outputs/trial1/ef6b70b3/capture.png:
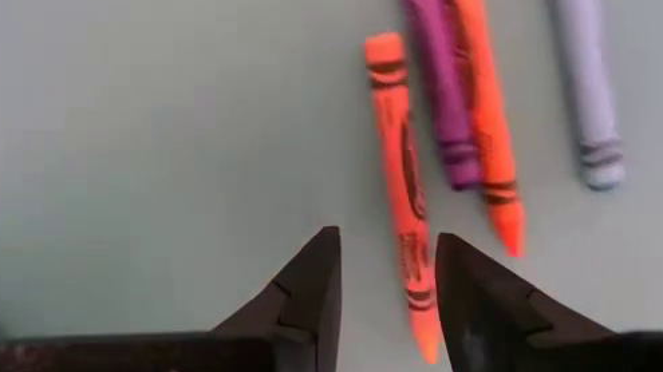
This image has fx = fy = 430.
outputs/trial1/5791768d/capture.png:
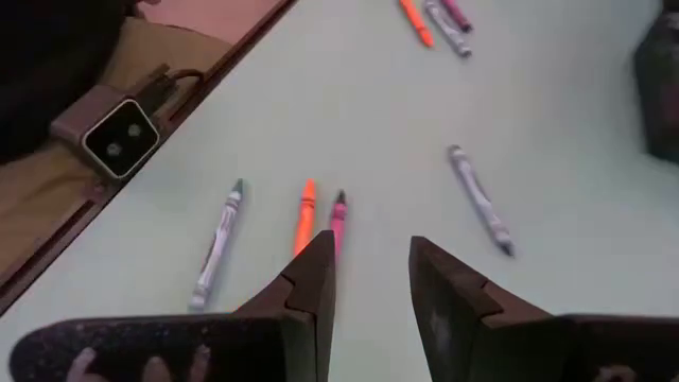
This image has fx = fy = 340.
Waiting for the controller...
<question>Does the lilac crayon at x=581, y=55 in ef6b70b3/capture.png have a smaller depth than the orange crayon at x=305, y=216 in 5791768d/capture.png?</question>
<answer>yes</answer>
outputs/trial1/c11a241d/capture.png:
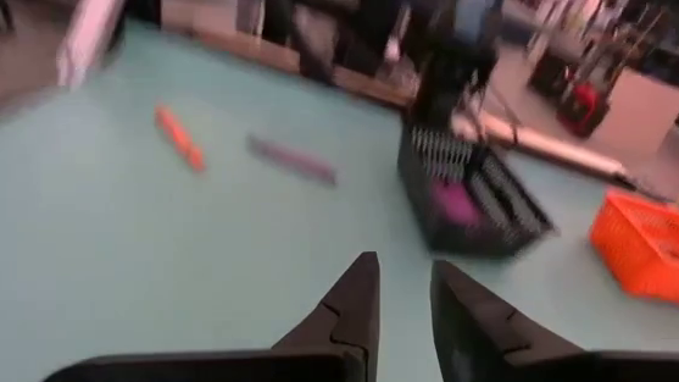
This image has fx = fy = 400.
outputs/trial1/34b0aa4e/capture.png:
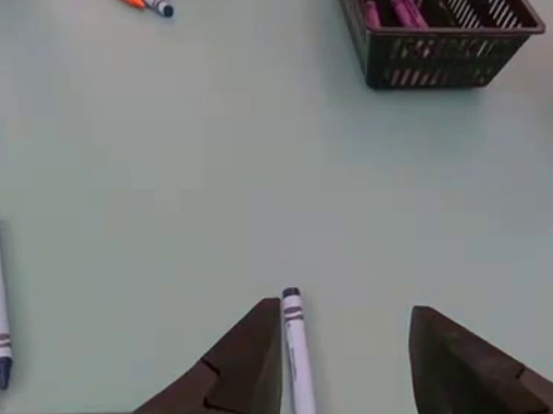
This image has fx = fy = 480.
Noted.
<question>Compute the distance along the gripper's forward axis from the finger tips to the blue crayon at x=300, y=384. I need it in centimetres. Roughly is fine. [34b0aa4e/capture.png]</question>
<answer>6</answer>
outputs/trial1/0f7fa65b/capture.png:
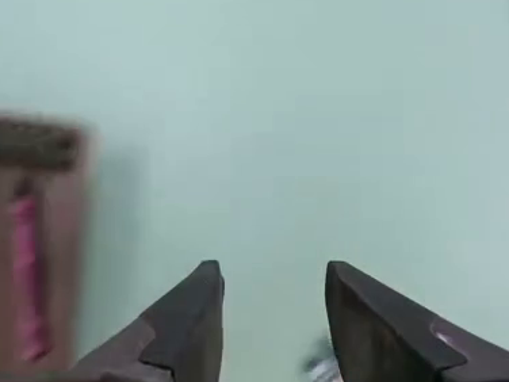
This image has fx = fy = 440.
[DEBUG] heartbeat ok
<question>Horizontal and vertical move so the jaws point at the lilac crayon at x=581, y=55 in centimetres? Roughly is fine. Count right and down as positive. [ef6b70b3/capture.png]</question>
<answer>[4, -5]</answer>
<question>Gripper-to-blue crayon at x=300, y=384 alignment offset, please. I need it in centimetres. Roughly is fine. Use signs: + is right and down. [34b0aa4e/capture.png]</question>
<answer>[-1, 6]</answer>
